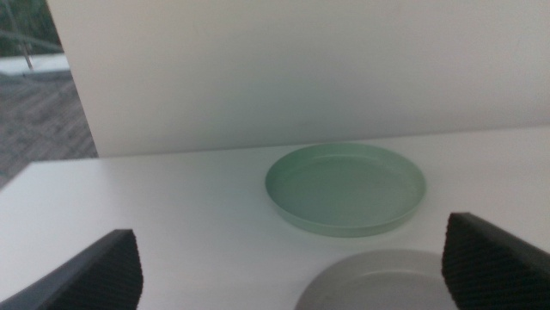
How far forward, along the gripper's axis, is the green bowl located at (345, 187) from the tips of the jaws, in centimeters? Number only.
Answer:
33.9
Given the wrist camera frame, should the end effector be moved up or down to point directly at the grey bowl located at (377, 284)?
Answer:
down
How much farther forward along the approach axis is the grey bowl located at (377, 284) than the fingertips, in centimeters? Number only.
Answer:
18.0
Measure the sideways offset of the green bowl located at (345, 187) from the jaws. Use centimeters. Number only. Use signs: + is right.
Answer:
+8.5
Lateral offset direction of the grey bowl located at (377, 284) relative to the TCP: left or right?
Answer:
right
